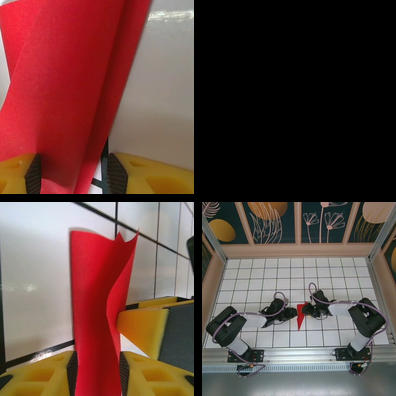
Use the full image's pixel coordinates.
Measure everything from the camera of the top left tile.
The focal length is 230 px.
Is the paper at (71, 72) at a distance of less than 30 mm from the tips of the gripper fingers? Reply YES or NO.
NO.
